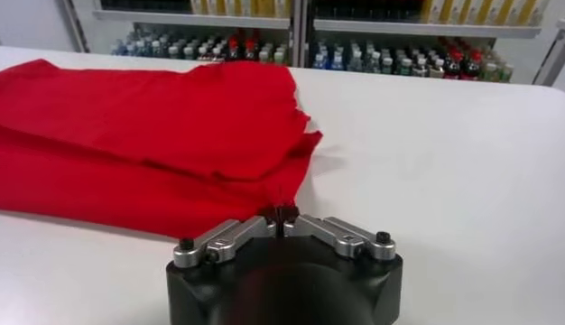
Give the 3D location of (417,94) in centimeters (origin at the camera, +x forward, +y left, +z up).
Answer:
(47.7, -21.7, 10.9)

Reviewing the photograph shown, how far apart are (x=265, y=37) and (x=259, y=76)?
113.5 centimetres

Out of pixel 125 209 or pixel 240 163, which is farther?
pixel 240 163

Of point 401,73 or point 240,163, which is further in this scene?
point 401,73

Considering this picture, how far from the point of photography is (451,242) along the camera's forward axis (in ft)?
0.83

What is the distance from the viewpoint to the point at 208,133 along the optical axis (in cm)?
37.1

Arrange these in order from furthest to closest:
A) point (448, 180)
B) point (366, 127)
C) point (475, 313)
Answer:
point (366, 127) > point (448, 180) > point (475, 313)

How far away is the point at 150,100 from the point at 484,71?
1416 mm

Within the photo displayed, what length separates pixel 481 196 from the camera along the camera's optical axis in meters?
0.30

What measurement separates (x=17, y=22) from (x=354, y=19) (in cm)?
228.9

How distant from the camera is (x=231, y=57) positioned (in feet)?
4.56

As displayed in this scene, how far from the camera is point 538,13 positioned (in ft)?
3.74

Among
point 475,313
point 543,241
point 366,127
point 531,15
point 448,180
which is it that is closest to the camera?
point 475,313

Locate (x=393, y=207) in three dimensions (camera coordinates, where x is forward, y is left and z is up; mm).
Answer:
(284, -106, -43)

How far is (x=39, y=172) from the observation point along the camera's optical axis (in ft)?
1.01

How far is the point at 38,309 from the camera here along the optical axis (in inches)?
8.08

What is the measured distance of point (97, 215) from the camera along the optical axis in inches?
10.53

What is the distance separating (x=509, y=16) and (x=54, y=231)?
1.55 m

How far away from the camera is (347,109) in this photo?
1.432ft

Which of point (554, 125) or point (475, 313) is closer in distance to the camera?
point (475, 313)

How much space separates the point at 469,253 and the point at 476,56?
1355 mm

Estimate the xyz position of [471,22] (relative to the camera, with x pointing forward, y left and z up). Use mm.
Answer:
(1192, -763, 566)

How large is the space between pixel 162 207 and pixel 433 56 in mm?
1442
